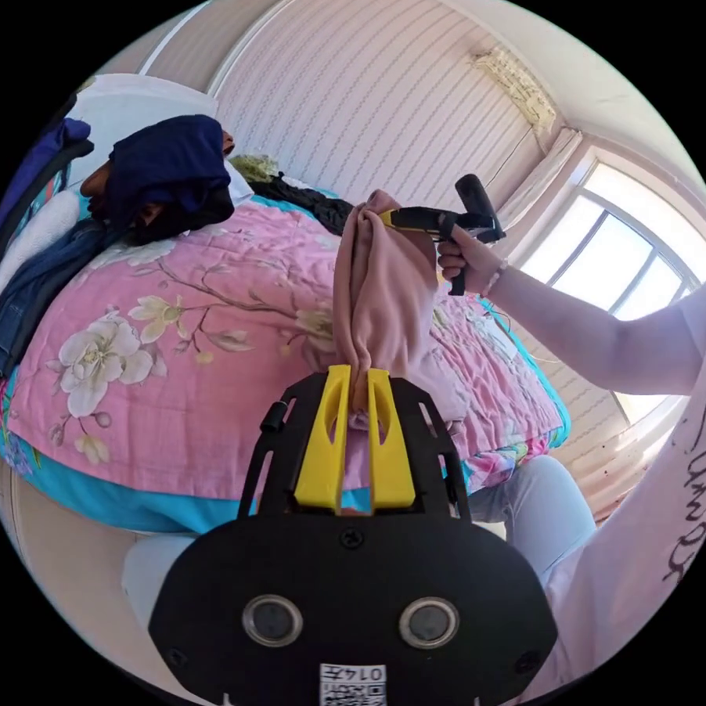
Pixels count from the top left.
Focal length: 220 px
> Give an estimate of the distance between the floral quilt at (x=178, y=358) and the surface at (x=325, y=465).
18.9 cm
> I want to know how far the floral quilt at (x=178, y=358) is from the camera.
17.0 cm
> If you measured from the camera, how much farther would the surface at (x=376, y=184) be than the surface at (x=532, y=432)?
98.8 cm
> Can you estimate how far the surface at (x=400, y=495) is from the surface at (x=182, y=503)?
17.3 cm
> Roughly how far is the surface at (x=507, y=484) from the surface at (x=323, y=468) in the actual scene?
55.0 cm
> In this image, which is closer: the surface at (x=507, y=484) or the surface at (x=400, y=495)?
the surface at (x=400, y=495)
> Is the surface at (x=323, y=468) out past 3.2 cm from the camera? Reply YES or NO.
YES
